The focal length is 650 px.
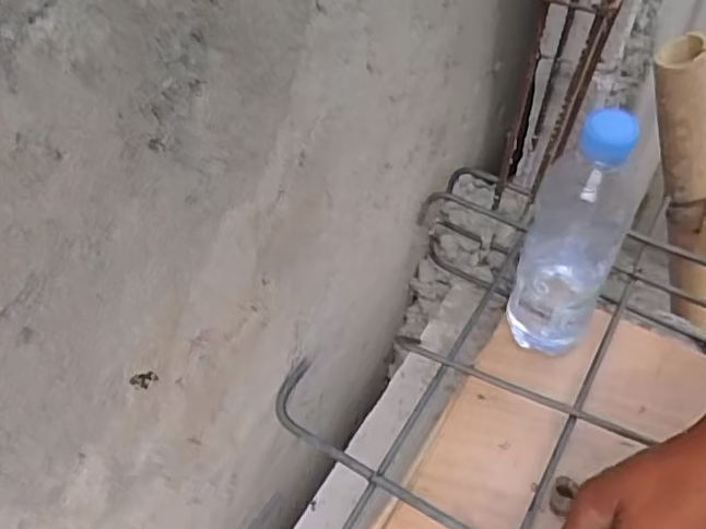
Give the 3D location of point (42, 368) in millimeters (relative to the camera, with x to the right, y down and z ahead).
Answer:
(-137, 46, 285)

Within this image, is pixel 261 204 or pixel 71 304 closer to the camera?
pixel 71 304

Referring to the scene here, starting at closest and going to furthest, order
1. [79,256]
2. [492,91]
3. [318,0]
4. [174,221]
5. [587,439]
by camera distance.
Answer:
1. [79,256]
2. [174,221]
3. [318,0]
4. [587,439]
5. [492,91]

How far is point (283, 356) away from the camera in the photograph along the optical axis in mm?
517

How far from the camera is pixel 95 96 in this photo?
0.255 meters

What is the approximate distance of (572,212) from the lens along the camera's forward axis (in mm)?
504

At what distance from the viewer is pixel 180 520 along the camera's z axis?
1.515 ft

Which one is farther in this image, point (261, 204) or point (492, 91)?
point (492, 91)

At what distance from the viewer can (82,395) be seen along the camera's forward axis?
316 mm

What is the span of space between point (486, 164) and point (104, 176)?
0.679 meters

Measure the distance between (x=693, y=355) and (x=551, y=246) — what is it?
6.71 inches

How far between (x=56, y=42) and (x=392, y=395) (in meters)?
0.487

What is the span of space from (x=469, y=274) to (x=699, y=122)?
26.7cm

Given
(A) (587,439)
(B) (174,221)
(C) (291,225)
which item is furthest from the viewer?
(A) (587,439)

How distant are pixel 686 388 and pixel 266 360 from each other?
35.1cm

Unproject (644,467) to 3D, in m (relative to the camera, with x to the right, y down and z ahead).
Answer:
(0.159, 0.111, 0.356)

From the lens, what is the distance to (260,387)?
0.494 m

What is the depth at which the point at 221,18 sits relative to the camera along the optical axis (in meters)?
0.303

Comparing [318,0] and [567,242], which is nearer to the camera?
[318,0]

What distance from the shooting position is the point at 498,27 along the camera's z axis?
67.9 centimetres

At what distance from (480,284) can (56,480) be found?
488 mm

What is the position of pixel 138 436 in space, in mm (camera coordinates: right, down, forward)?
(-123, 98, 371)

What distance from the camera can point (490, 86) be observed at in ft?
2.423
